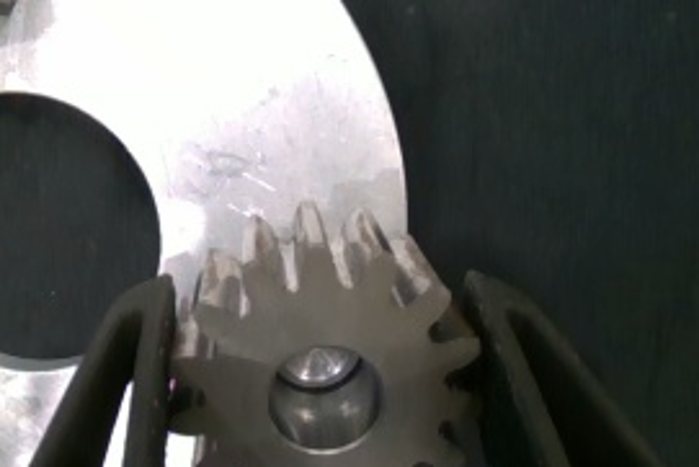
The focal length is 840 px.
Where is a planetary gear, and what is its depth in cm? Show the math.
Position in the image: (326, 341)
Endpoints: (175, 349), (458, 391)
Apparent size = sqrt((458 - 175)^2 + (391 - 349)^2) = 286 px
Actual size ≈ 3.7 cm
Distance = focal length * actual size / apparent size = 840 * 3.7 / 286 = 10.9 cm
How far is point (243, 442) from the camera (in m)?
0.113
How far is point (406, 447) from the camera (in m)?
0.112
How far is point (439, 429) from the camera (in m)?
0.113
